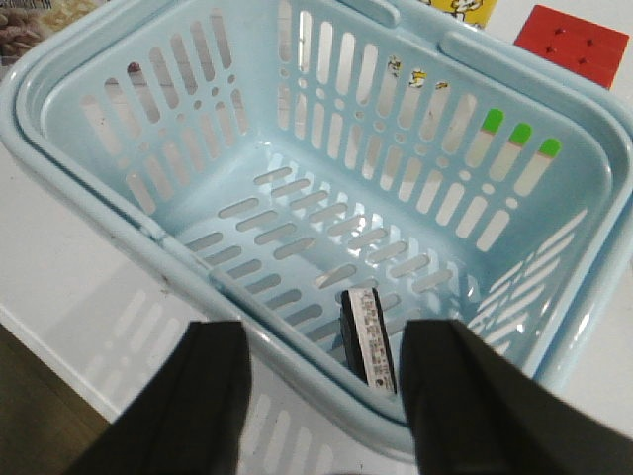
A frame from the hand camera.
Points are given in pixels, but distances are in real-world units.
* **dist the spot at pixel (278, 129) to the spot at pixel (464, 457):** 41.4 cm.
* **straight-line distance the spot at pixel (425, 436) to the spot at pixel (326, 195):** 36.8 cm.
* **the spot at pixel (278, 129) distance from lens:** 46.3 cm.
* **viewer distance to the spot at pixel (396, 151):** 39.7 cm.
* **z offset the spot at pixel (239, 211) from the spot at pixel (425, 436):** 35.0 cm.
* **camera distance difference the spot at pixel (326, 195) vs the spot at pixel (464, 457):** 37.7 cm.
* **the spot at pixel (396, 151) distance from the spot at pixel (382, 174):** 2.6 cm.
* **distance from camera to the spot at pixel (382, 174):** 41.5 cm.
